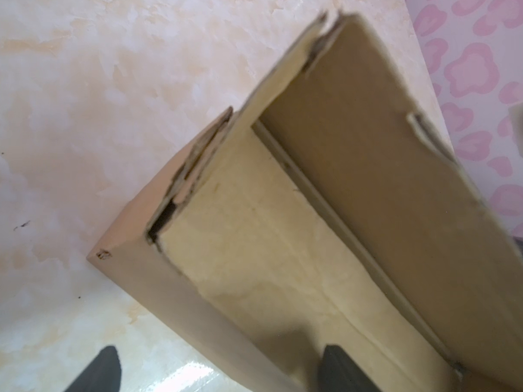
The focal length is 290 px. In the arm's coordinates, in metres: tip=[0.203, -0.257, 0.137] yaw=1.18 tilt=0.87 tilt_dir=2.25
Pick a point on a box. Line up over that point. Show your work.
Box: at (314, 228)
Where the gripper would land: (122, 320)
Gap right in the picture: about 0.034 m
Gap up in the picture: about 0.042 m
Picture right, in the arm's axes = (cos(yaw), sin(yaw)) = (cos(1.18), sin(1.18)) = (0.381, 0.925)
Picture up, in the arm's axes = (-sin(yaw), cos(yaw)) = (-0.925, 0.381)
Move = gap right * picture right + gap up * picture up = 0.034 * (0.381, 0.925) + 0.042 * (-0.925, 0.381) = (-0.026, 0.047) m
New position = tip + move = (0.203, -0.257) + (-0.026, 0.047) = (0.177, -0.210) m
Distance to move = sqrt((-0.026)^2 + 0.047^2) = 0.054 m
Lined up to begin with (within 0.02 m)? 0.054 >= 0.02, so no
